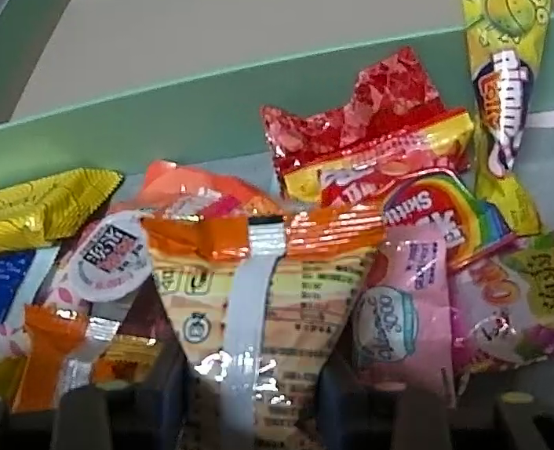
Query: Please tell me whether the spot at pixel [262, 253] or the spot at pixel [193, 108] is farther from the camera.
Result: the spot at pixel [193, 108]
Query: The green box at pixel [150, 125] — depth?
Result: 28.1 cm
